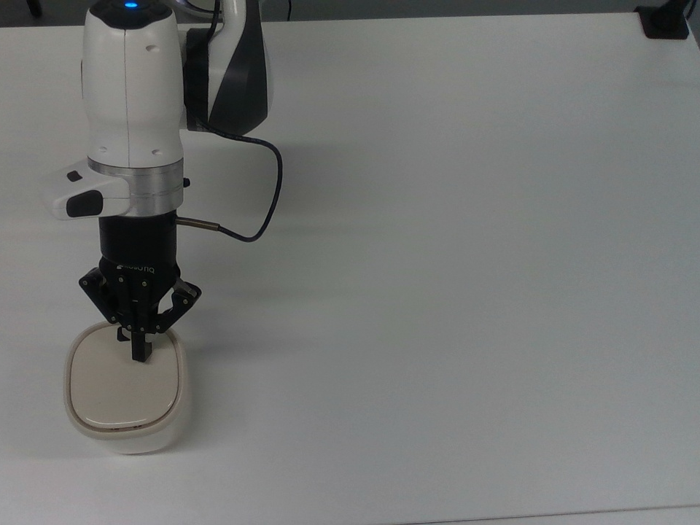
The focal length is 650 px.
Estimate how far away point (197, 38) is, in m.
0.627
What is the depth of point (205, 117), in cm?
64.5
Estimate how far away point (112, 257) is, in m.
0.620
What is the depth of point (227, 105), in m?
0.632
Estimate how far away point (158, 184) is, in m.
0.584
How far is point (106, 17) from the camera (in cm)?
52.7
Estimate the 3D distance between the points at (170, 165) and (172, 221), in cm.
6.7
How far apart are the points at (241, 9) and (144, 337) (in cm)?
34.6
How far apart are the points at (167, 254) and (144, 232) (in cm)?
3.8
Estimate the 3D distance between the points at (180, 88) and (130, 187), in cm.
9.7
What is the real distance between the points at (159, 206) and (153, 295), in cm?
10.7
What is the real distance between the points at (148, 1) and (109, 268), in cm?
25.8
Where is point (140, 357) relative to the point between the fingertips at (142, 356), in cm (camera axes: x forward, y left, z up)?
-1.3, 0.0, 0.0
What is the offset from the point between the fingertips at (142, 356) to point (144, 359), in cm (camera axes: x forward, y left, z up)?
-1.2, -0.4, -0.2
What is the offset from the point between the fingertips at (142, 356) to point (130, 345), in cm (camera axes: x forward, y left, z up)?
-1.1, 1.0, 1.3
